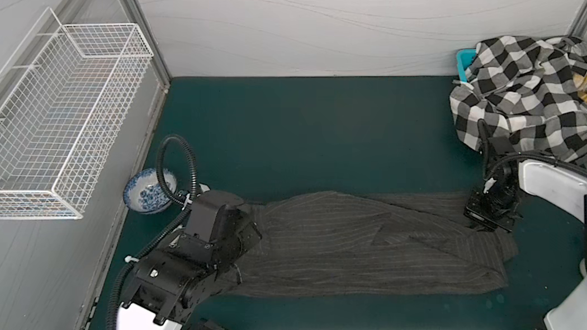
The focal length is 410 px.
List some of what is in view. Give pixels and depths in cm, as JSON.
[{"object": "teal plastic basket", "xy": [464, 59], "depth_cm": 116.8}, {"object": "white wire basket", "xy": [32, 148], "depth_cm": 68.7}, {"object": "yellow patterned cloth", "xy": [581, 82], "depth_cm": 108.2}]
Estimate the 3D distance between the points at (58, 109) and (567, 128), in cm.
109.0
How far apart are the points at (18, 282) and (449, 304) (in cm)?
78.6
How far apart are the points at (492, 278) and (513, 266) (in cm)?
6.2
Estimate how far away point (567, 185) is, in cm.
58.3
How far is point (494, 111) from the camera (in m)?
1.05
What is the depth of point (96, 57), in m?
0.83
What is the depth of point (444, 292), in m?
0.84
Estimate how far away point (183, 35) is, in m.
1.16
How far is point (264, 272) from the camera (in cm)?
85.2
